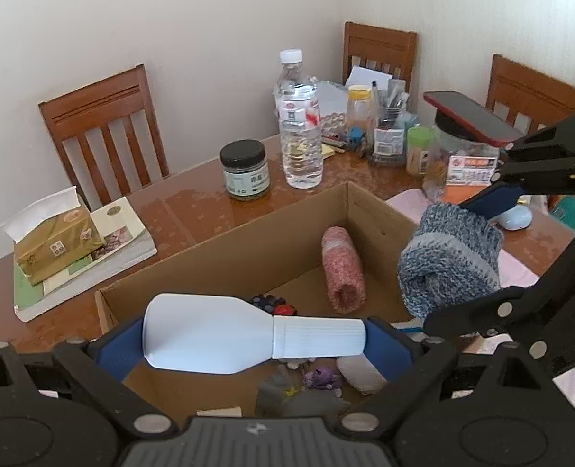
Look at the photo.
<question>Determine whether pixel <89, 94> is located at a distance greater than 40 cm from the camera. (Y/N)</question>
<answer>Y.</answer>
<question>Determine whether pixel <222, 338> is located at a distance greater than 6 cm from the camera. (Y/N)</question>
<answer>Y.</answer>
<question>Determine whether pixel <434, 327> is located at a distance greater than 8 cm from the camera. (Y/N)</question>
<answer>Y.</answer>
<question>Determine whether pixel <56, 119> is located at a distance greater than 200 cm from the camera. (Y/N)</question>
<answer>N.</answer>
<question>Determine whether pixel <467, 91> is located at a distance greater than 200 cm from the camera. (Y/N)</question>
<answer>N.</answer>
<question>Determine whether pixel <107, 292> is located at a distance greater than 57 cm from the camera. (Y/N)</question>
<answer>N.</answer>
